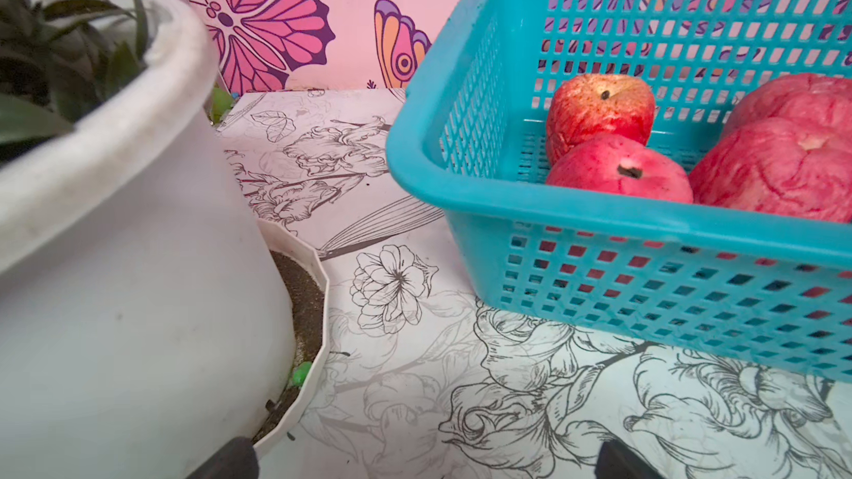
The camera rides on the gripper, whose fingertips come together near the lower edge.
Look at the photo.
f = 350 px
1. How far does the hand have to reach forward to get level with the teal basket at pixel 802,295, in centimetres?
4.2 centimeters
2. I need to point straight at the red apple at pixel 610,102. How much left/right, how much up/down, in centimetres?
11.3 centimeters right / 7.4 centimeters up
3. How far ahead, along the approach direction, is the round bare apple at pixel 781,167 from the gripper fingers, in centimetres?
10.1 centimeters
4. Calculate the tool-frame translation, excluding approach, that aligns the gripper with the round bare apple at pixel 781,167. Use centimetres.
16.6 centimeters right / 5.3 centimeters up
